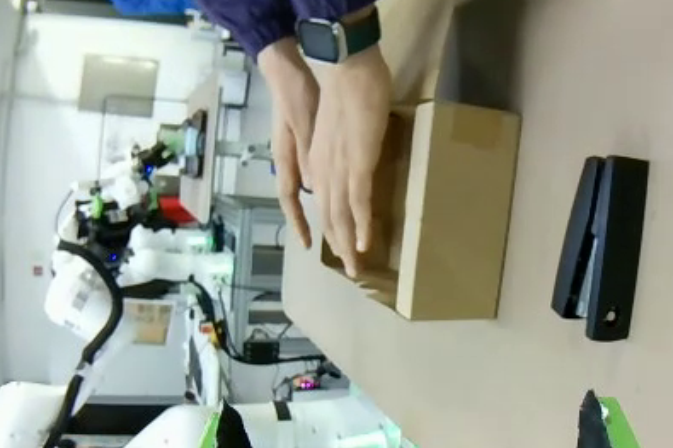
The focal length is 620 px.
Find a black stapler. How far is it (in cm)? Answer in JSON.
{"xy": [600, 249], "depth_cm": 38.4}
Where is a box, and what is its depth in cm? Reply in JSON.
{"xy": [445, 176], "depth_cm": 49.5}
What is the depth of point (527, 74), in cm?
51.2
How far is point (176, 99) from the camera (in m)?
5.722
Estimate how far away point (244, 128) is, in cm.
555.5
